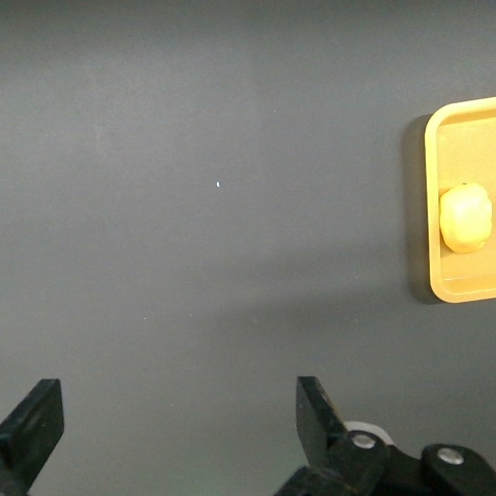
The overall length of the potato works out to 0.09 m.
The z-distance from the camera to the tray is 0.55 m.
